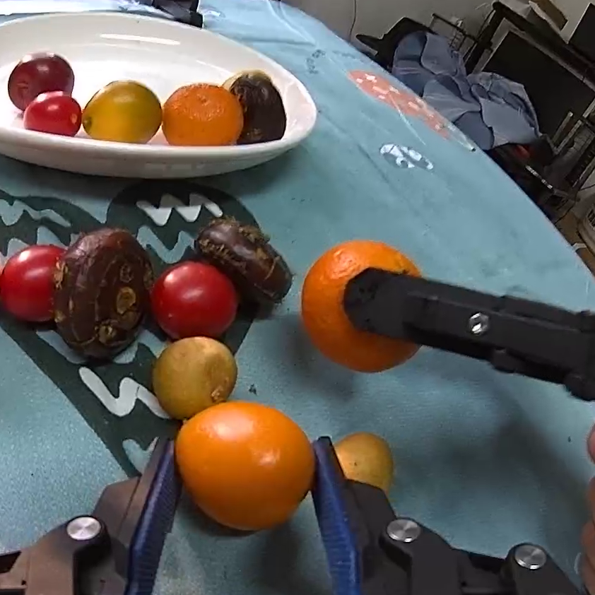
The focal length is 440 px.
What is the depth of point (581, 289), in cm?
32.6
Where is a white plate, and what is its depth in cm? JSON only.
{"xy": [157, 52], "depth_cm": 30.7}
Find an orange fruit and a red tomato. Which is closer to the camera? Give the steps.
Orange fruit: at (243, 457), depth: about 10.7 cm
Red tomato: at (192, 298), depth: about 14.8 cm
Comparison: 10.7 < 14.8
Answer: orange fruit
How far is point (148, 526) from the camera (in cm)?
8.3
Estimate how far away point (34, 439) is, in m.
0.123
